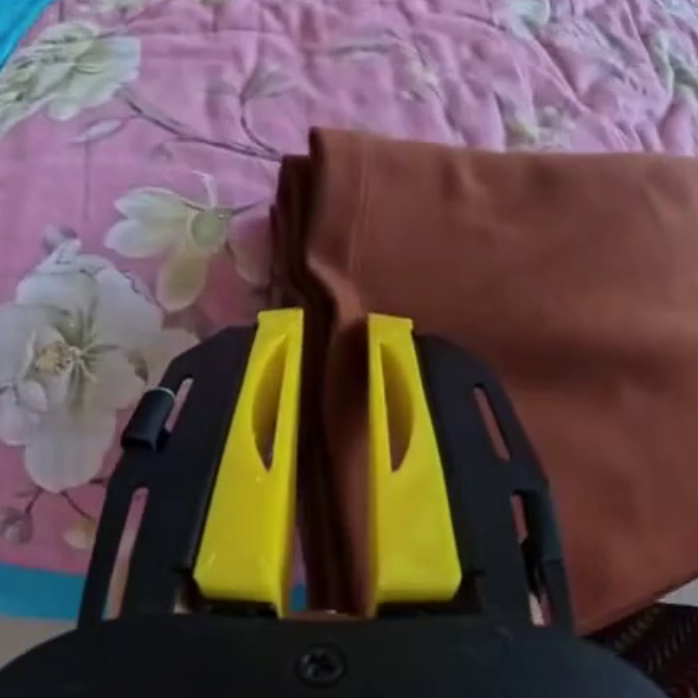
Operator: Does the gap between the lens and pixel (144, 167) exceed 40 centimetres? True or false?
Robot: False.
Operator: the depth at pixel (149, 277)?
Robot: Around 22.5 centimetres.
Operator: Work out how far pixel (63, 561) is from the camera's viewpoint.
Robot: Depth: 19.6 centimetres.
